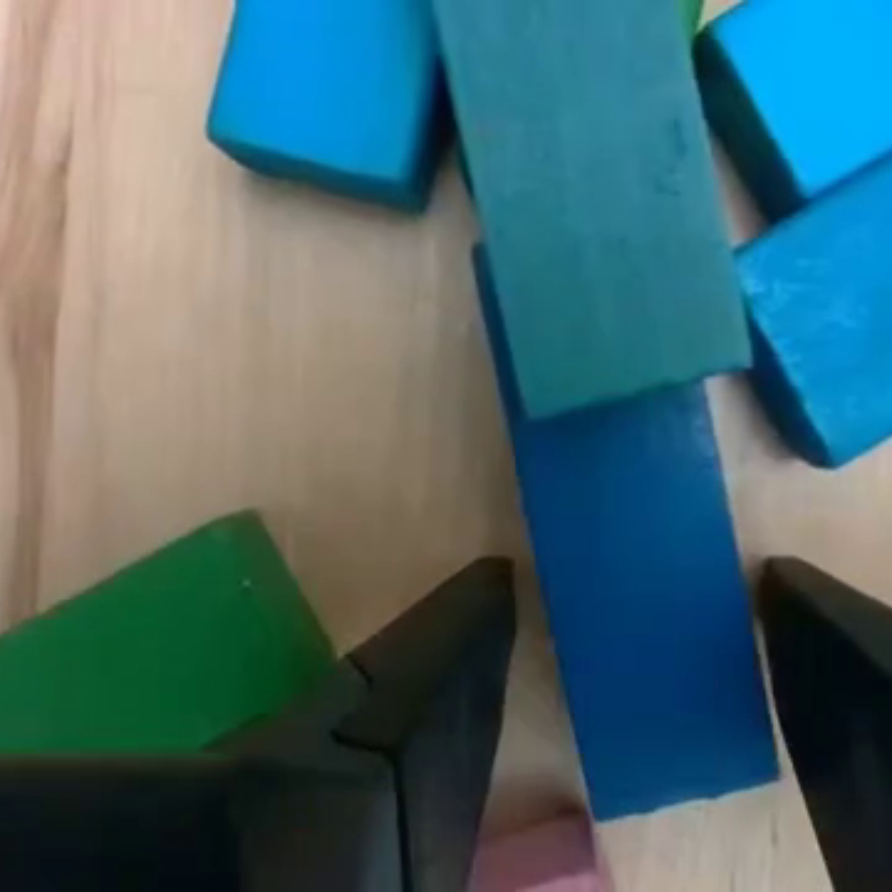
**Question:** Which way is the green block from the gripper, left or right?
**Answer:** left

**Question:** How far away does the darker blue bar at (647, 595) sit from the point where this was shot?
**Answer:** around 8.9 centimetres

**Question:** Let me know the depth of the green block.
**Answer:** around 8.9 centimetres

